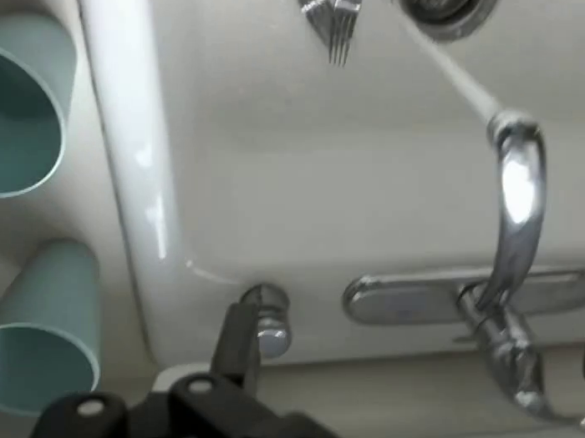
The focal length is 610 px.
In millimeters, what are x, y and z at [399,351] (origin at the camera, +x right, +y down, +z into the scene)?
(108, 135, 610)

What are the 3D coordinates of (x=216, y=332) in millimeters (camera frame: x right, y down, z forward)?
(-71, 107, 574)

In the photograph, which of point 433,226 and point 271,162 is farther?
point 271,162

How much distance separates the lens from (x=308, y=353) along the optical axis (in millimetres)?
600

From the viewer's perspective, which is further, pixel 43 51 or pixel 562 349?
pixel 562 349

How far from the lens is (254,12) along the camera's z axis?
0.62 m

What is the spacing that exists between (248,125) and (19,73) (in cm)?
29.0

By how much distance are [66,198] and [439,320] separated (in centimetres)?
35.1

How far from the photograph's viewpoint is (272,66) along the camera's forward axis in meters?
0.65

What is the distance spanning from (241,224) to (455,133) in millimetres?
291

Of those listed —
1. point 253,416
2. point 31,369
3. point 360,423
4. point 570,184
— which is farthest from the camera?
point 570,184

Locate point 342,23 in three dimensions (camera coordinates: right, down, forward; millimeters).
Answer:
(51, -199, 636)

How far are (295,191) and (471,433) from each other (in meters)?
0.29

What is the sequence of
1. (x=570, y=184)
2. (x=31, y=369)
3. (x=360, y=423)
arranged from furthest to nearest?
(x=570, y=184) → (x=360, y=423) → (x=31, y=369)

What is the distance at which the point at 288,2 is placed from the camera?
2.032 feet

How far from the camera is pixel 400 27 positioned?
0.65 meters

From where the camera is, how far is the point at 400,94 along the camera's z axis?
681 millimetres

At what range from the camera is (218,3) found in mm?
608

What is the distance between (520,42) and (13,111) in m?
0.51

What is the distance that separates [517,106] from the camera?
700 mm

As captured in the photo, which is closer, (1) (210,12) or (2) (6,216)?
(2) (6,216)

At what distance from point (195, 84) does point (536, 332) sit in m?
0.43

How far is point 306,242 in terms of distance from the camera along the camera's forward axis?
540mm
